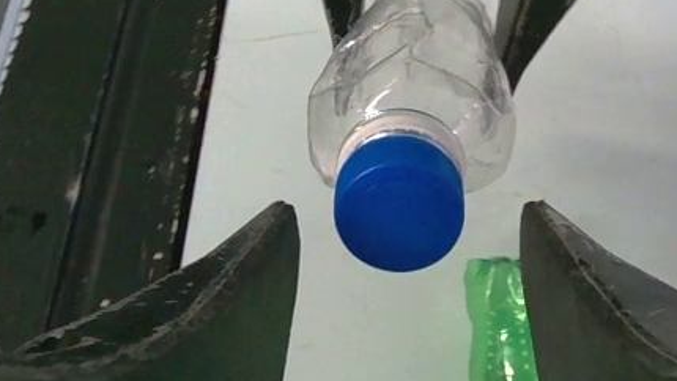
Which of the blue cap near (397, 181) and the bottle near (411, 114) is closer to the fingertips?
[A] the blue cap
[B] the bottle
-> [A] the blue cap
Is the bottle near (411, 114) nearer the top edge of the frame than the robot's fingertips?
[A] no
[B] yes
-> [B] yes
